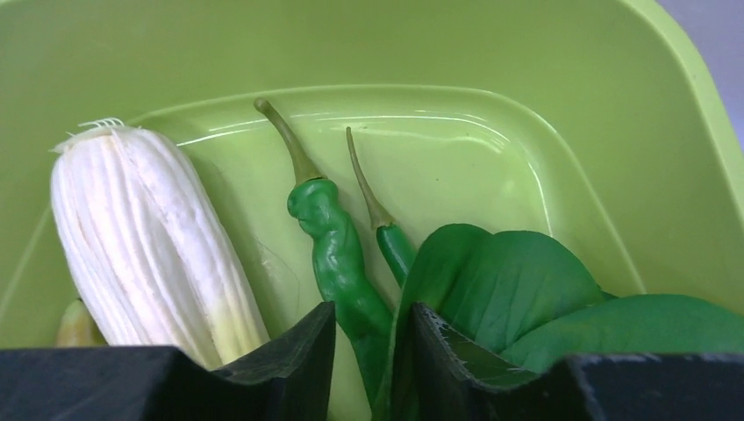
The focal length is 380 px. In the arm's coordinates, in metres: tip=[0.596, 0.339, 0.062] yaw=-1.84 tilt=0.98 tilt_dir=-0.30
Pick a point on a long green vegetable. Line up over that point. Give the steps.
Long green vegetable: pixel (313, 206)
Where the gripper would land: (371, 309)
Gap right in the picture ≈ -0.025 m
Gap up in the picture ≈ 0.043 m
Picture right, in the arm's axes = (cos(yaw), sin(yaw)) = (cos(-1.84), sin(-1.84)) = (-0.266, -0.964)
Picture up, in the arm's axes = (-sin(yaw), cos(yaw)) = (0.964, -0.266)
Move = gap right · picture right + gap up · picture up = -0.025 · (-0.266, -0.964) + 0.043 · (0.964, -0.266) = (0.048, 0.013) m
New position = tip + move = (0.596, 0.339) + (0.048, 0.013) = (0.644, 0.352) m
Distance to move = √(0.048² + 0.013²) = 0.050 m
Already lined up (within 0.02 m)? 0.050 ≥ 0.02, so no
